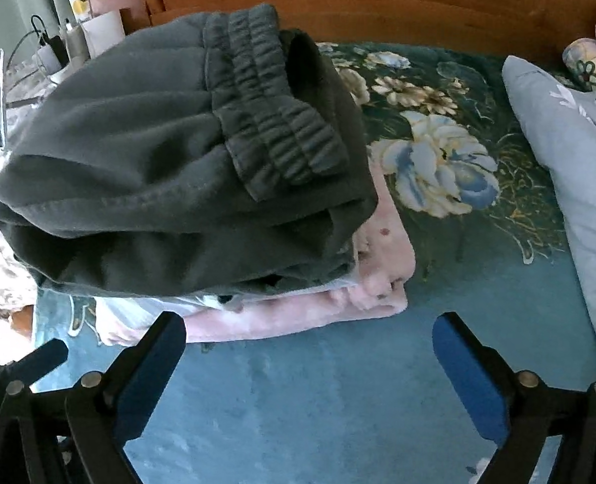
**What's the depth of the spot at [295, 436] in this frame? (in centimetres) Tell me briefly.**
Looks like 22.2 cm.

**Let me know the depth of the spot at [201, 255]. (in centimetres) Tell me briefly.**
About 15.1 cm.

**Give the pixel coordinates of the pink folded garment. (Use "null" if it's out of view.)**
[379, 270]

